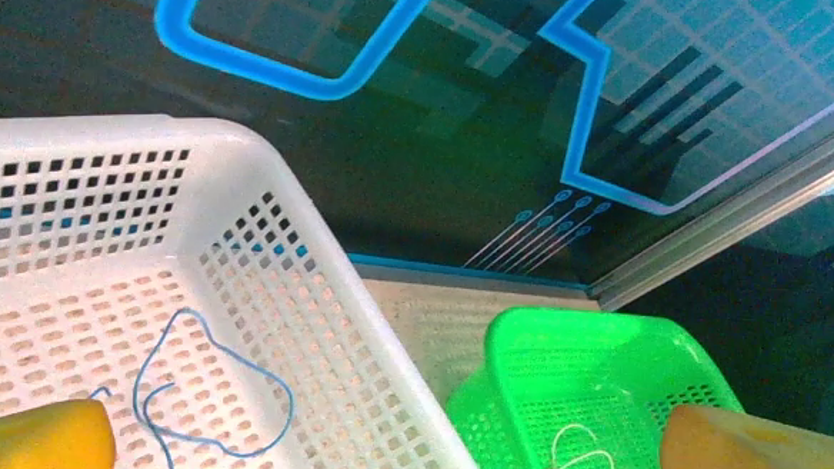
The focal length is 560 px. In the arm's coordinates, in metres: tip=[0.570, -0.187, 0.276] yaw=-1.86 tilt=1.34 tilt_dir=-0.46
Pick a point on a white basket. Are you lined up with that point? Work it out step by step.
White basket: pixel (70, 230)
Going straight down, the gripper lands: below the picture
Offset right in the picture ≈ -0.069 m
Offset up in the picture ≈ 0.181 m
Picture right, in the arm's axes = (cos(yaw), sin(yaw)) = (cos(-1.86), sin(-1.86)) = (-0.285, -0.958)
Picture up, in the arm's axes = (-sin(yaw), cos(yaw)) = (0.958, -0.285)
Move = offset right · picture right + offset up · picture up = -0.069 · (-0.285, -0.958) + 0.181 · (0.958, -0.285) = (0.193, 0.015) m
Target = tip + move = (0.570, -0.187) + (0.193, 0.015) = (0.763, -0.172) m
Distance to move = √(0.193² + 0.015²) = 0.194 m
Lined up (within 0.02 m)? 0.194 ≥ 0.02, so no
